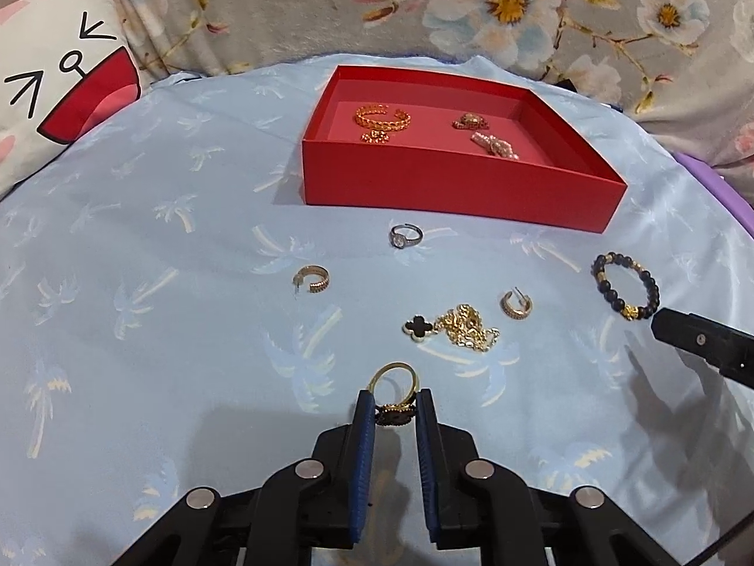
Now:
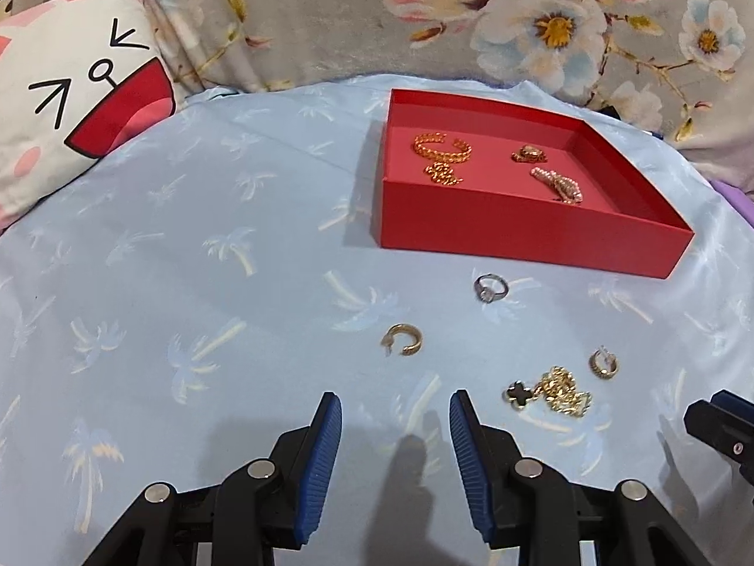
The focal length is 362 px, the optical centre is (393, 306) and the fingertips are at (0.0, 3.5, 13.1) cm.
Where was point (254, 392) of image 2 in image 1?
[179, 326]
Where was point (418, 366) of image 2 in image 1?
[323, 301]
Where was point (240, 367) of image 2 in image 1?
[170, 306]
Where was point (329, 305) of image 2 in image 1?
[251, 253]
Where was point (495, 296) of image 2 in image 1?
[407, 243]
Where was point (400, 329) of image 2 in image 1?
[310, 270]
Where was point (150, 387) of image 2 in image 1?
[98, 329]
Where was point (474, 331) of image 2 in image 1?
[383, 272]
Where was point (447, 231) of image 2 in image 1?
[365, 185]
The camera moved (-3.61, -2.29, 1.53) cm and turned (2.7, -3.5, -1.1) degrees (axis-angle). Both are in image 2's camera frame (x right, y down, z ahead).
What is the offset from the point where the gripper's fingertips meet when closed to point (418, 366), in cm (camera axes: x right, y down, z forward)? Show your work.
In image 1: (323, 301)
Lens distortion: small
Without the rotation = (323, 301) rotated by (-2.7, 3.5, 1.1) degrees = (346, 317)
Disparity in x = 346 − 418 = -72 px
Pixels from centre = 346 − 393 = -47 px
Depth = (focal length × move right − pixels from centre × move ahead) ÷ disparity = (362 × (-3.61) − (-47) × 1.53) ÷ (-72) = (-1306.82 − (-71.91)) ÷ (-72) = -1234.91 ÷ (-72) = 17.2 cm
Right of the camera = (x − centre x) × depth ÷ focal length = (418 − 393) × 17.2 ÷ 362 = 1.2 cm
Down from the camera = (y − centre y) × depth ÷ focal length = (366 − 306) × 17.2 ÷ 362 = 2.9 cm
From the fingertips = (right, down, depth) − fingertips = (1.2, 2.9, 17.2) − (0.0, 3.5, 13.1) = (1.2, -0.6, 4.1) cm
Would closing now pinch that exact spot? no
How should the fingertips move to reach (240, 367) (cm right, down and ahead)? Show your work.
In image 1: (170, 306)
Lens distortion: too large to triangulate
Depth ≈ 15.9 cm
Right of the camera ≈ -7.3 cm
Down from the camera ≈ 2.9 cm
From the fingertips = (right, down, depth) − fingertips = (-7.3, 2.9, 15.9) − (0.0, 3.5, 13.1) = (-7.3, -0.6, 2.8) cm
Would closing now pinch that exact spot? no
